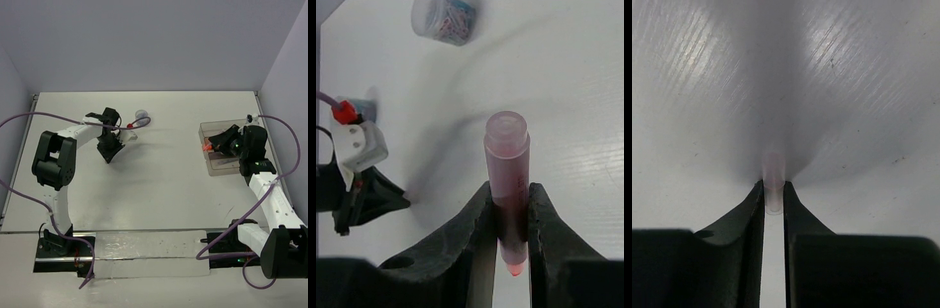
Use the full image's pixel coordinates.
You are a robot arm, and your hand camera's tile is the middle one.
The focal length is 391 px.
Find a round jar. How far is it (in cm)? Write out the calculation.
Pixel: (444, 13)
Opposite edges: (412, 6), (474, 26)
Size in pixels = sqrt((474 - 412)^2 + (26 - 6)^2) = 65 px
Real size ≈ 7.5 cm
Distance from the camera = focal length * real size / size in pixels = 391 * 7.5 / 65 = 45.1 cm
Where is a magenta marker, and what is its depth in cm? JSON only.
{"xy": [506, 143], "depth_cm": 9.7}
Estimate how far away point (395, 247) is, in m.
0.57
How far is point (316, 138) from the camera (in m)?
0.86
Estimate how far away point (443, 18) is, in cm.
43.4
